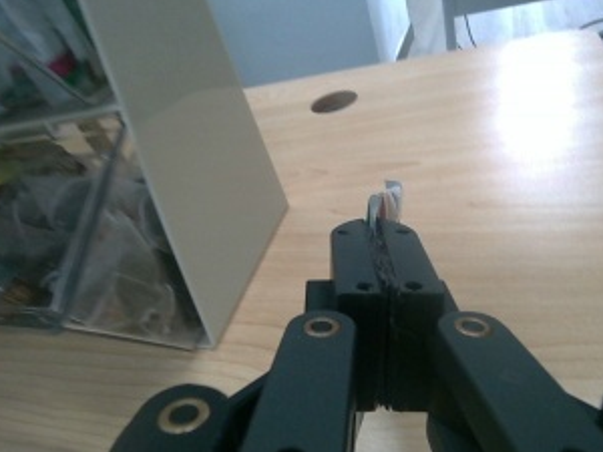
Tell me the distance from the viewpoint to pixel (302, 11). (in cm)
About 174.3 centimetres.
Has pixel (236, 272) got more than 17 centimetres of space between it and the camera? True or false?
True.
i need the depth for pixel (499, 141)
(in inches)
About 12.1 inches.
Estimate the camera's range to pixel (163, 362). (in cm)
About 24.6 centimetres.
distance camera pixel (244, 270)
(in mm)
About 269 millimetres.
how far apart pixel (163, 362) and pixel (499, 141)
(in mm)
About 265 millimetres.
